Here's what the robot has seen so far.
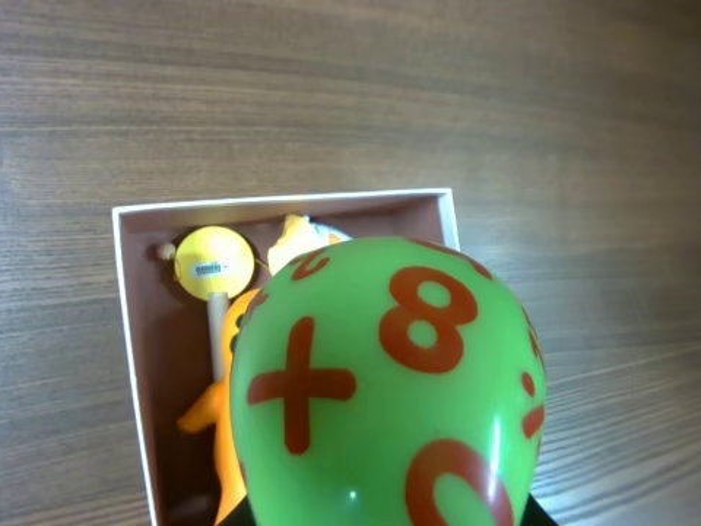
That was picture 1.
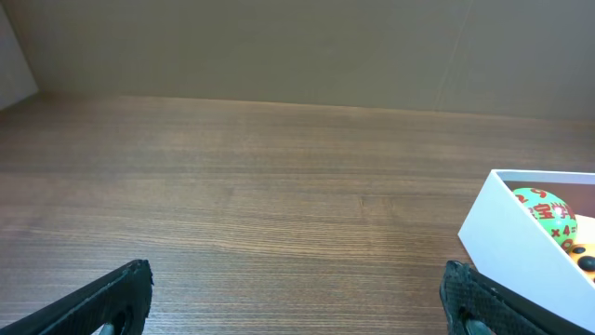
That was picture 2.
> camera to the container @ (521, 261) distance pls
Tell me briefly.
In camera coordinates, the container @ (521, 261) has a depth of 24.2cm.
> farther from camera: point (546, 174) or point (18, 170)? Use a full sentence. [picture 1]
Between point (546, 174) and point (18, 170), the more distant from the lens is point (546, 174).
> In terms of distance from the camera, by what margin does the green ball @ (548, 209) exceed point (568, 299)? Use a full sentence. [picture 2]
The camera's distance to the green ball @ (548, 209) is greater than its distance to point (568, 299) by 5.6cm.
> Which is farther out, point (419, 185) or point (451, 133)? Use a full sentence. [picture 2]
Given point (419, 185) and point (451, 133), the farther one from the lens is point (451, 133).
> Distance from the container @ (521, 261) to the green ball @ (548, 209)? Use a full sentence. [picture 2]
The container @ (521, 261) lies at a distance from the green ball @ (548, 209) of about 5.4cm.
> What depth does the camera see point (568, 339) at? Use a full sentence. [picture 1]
Seen from the camera, point (568, 339) lies at a depth of 44.2cm.
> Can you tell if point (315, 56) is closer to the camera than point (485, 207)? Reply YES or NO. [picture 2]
NO
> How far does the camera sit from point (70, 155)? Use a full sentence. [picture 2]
From the look of it, point (70, 155) is 43.8cm from the camera.
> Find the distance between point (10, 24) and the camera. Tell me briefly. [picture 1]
The estimated depth of point (10, 24) from the camera is 30.8cm.
